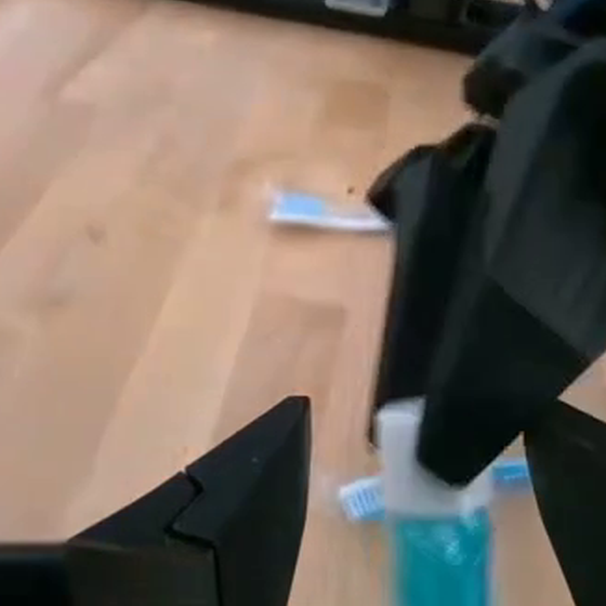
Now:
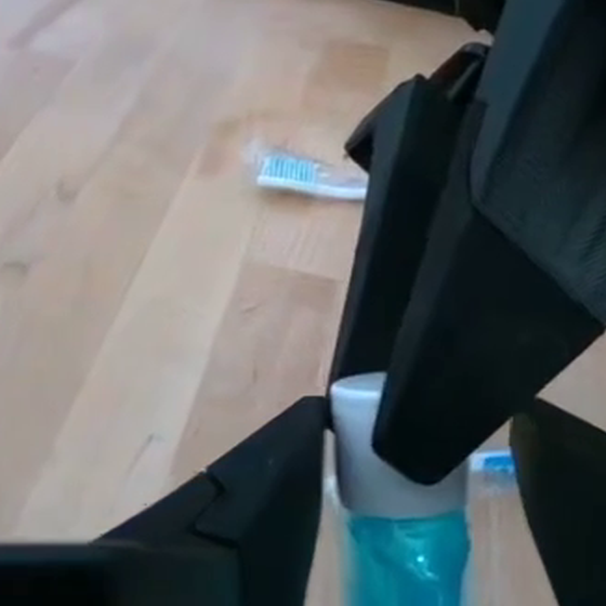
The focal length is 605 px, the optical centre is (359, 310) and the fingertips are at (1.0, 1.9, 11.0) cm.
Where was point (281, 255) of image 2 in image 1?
[295, 286]
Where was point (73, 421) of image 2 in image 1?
[109, 438]
